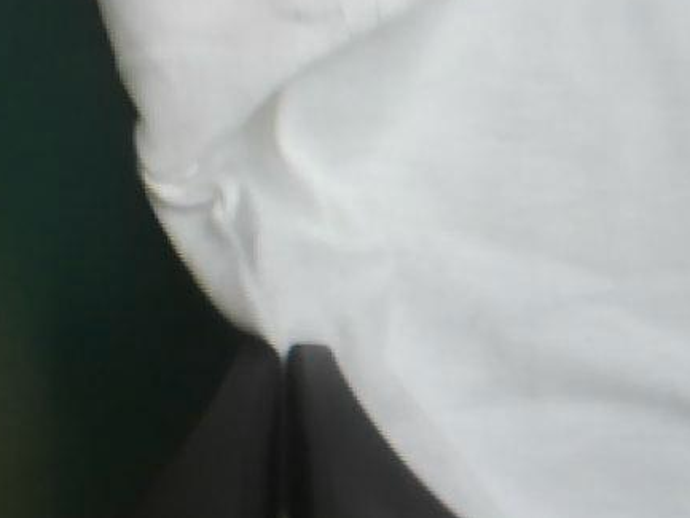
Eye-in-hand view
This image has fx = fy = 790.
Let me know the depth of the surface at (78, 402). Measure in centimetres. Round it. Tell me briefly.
The z-distance from the camera to the surface at (78, 402) is 16cm.
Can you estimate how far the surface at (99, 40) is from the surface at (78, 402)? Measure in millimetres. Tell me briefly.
The straight-line distance between the surface at (78, 402) and the surface at (99, 40) is 73mm.
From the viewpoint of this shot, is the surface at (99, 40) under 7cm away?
no
